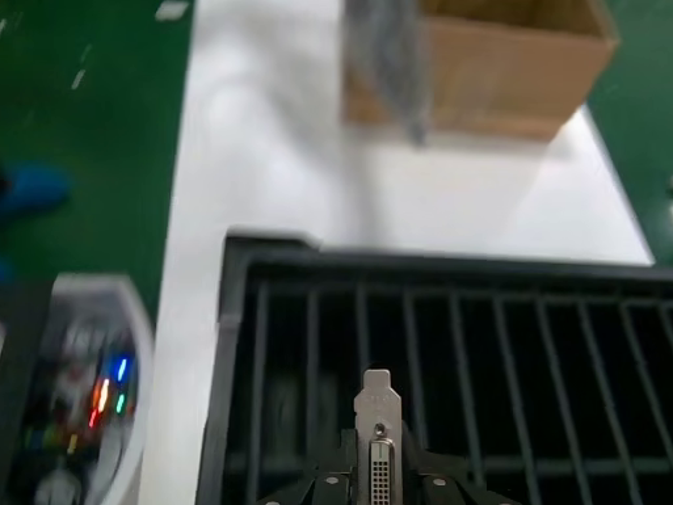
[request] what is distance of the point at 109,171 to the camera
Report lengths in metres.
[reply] Somewhere near 1.539 metres.
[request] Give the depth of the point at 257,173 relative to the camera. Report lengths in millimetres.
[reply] Maybe 640 millimetres.
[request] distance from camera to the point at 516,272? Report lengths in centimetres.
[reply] Its depth is about 43.2 centimetres.
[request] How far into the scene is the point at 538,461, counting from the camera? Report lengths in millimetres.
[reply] About 409 millimetres.
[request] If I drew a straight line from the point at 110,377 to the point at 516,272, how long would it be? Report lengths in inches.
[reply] About 36.4 inches.
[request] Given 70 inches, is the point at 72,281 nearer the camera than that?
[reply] yep
